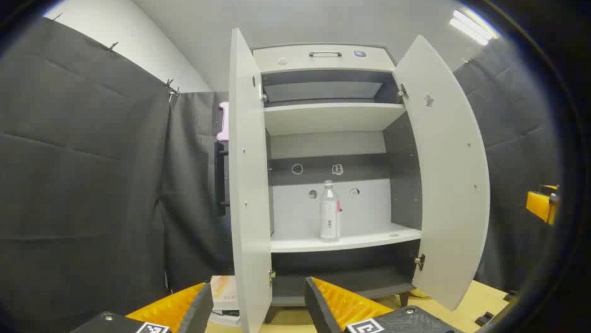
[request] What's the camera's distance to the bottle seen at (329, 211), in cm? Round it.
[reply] 60 cm
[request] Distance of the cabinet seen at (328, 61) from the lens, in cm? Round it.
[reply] 64 cm
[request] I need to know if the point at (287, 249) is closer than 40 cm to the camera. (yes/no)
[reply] No
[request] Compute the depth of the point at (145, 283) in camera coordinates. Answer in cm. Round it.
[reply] 62 cm
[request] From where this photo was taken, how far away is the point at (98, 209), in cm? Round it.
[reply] 51 cm
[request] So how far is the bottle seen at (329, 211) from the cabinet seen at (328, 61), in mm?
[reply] 588 mm
